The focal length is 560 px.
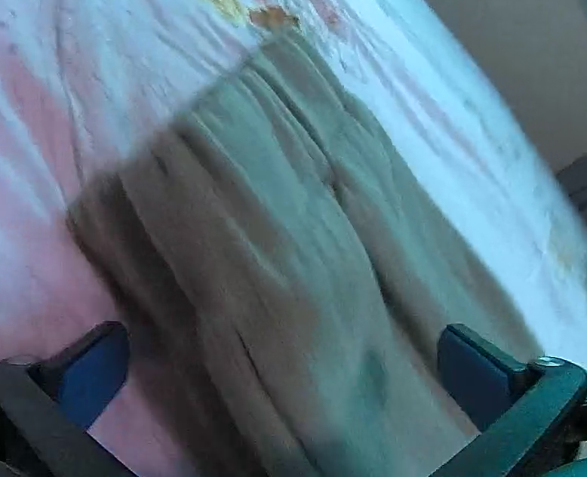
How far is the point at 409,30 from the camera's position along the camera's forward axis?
0.698m

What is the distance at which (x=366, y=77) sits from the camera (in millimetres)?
429

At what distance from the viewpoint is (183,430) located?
0.126 metres

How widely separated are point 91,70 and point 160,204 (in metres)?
0.069

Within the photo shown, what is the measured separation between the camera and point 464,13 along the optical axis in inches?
62.25

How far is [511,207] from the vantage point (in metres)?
0.596

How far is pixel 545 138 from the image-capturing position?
1774mm

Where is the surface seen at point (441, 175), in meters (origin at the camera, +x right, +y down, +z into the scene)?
(0.117, -0.049, 0.436)

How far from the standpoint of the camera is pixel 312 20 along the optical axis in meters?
0.405

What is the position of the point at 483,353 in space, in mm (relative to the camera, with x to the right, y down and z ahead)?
(44, 27, 125)

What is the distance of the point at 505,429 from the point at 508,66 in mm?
1796

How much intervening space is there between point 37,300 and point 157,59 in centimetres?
12.3

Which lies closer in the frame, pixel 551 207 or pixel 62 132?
pixel 62 132

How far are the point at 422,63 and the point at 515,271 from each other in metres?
0.283

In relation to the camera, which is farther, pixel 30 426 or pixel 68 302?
pixel 68 302

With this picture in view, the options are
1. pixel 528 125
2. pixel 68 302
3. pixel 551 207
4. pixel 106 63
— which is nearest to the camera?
pixel 68 302

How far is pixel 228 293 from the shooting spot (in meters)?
0.127
